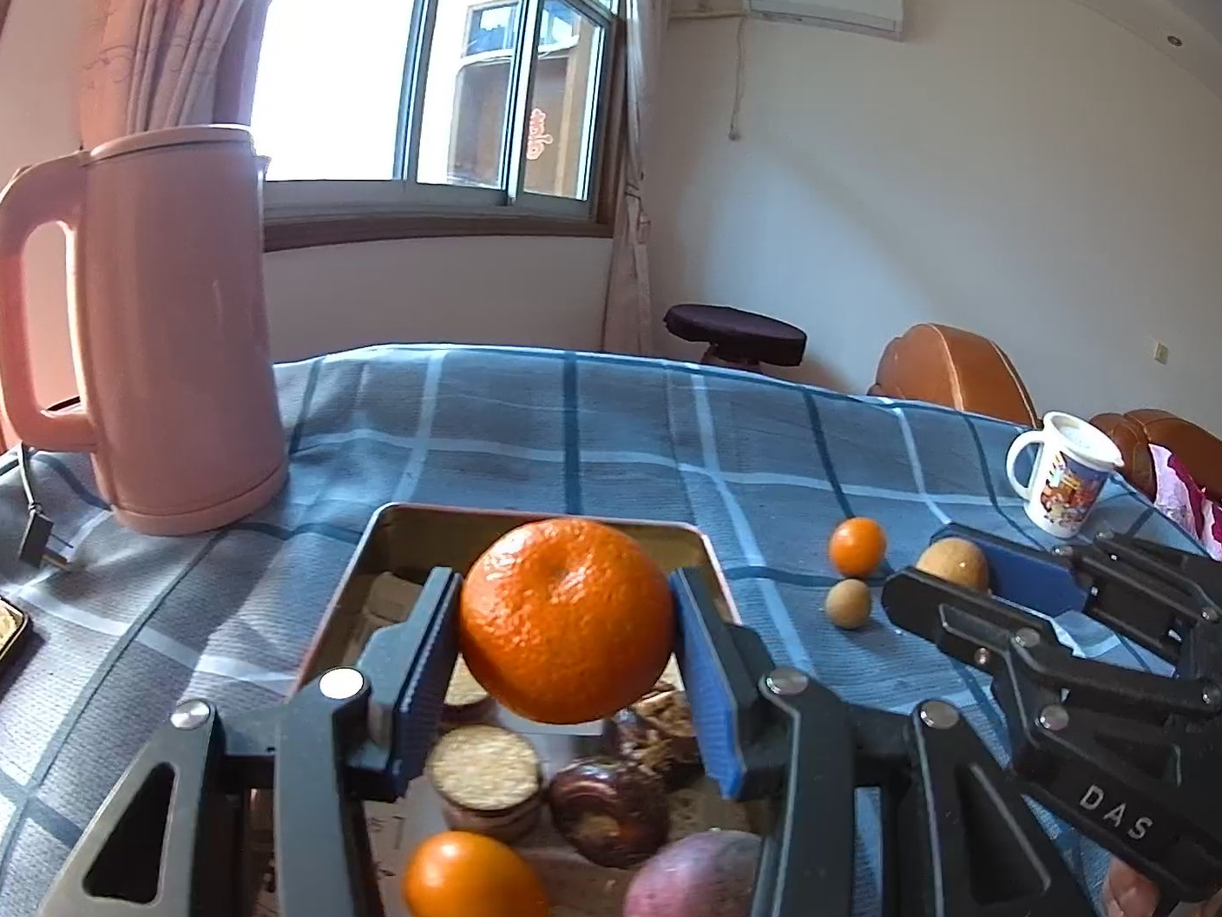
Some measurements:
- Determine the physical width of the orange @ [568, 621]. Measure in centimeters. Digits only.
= 4.3
